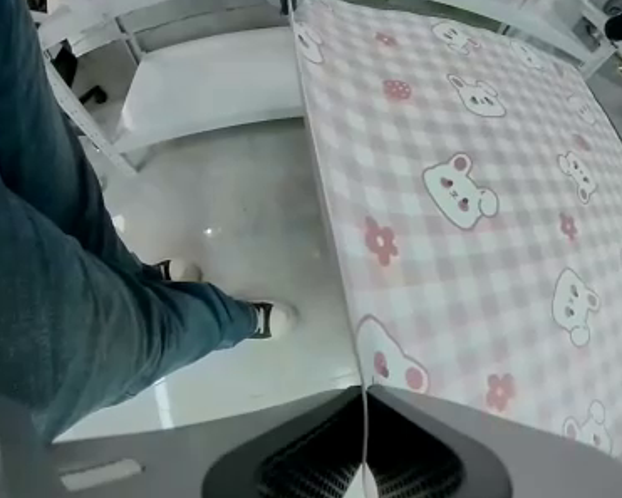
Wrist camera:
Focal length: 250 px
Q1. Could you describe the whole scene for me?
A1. The camera looks down past a dark gripper at the edge of a table with a checked, cartoon-patterned cover. To the left, someone in blue jeans and dark shoes with white toes stands on a shiny, pale floor. White furniture can be seen in the background.

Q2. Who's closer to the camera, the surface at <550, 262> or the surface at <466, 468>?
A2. The surface at <466, 468>

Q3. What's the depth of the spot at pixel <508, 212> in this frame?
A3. 224 millimeters

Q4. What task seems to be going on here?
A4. Unclear; no object is being handled

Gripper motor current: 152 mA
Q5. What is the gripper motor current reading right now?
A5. 152 mA

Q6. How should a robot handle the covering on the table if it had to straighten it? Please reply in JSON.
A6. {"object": "patterned table cover", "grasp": "pinch the edge gently", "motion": "pull slowly and keep it flat", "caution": "avoid creasing or tearing it, and keep clear of the person nearby"}

